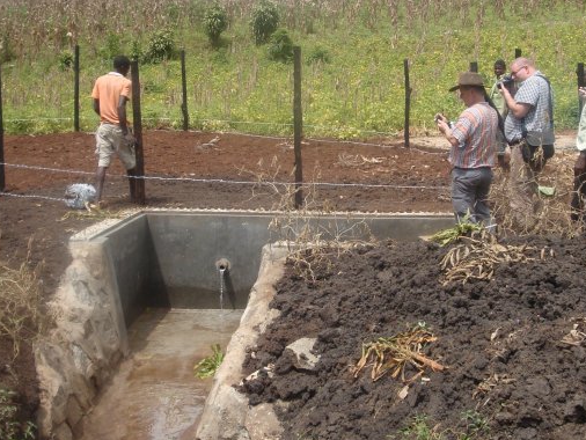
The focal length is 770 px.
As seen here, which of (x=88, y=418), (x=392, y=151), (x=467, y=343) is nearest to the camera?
(x=467, y=343)

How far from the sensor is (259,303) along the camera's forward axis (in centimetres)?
629

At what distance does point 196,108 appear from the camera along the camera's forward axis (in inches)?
641

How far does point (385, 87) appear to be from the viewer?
17.6 meters

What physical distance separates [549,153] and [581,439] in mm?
3951

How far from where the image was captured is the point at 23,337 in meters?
5.91

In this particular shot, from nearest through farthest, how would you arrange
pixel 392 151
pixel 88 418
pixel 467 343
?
pixel 467 343 < pixel 88 418 < pixel 392 151

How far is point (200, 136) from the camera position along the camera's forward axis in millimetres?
13349

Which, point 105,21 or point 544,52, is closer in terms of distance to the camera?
point 544,52

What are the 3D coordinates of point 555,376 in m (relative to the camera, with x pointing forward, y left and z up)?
(4.03, -1.38, -0.82)

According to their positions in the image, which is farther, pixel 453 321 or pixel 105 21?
pixel 105 21

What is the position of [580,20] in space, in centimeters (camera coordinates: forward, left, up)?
(2249, -866, 600)

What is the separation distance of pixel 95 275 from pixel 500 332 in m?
3.98

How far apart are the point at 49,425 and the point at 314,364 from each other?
1929 millimetres

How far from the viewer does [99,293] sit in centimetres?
709

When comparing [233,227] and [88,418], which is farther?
[233,227]

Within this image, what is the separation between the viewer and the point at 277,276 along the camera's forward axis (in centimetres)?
664

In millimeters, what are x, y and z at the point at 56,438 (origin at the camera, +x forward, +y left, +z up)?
(5532, 1653, -1522)

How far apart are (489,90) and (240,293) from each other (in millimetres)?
9689

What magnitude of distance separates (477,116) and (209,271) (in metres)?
3.79

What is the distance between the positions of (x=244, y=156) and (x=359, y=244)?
16.6ft

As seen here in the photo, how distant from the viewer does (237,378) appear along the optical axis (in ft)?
17.5

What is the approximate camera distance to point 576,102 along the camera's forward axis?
14713 mm
